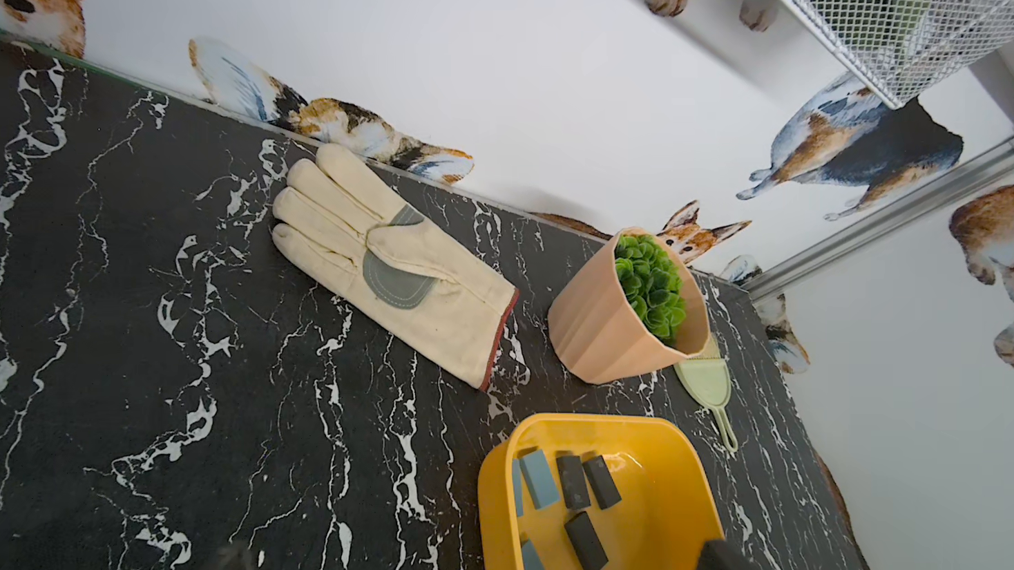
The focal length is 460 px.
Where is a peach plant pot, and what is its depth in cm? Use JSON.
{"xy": [603, 341], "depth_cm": 44.6}
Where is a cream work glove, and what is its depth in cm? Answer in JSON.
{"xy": [350, 235], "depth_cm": 42.4}
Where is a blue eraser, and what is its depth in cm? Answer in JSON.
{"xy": [534, 462], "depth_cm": 42.2}
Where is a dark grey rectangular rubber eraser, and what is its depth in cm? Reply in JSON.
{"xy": [589, 551], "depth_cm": 41.2}
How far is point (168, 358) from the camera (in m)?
0.315
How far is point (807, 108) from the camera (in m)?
0.546
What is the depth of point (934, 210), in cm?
69.8
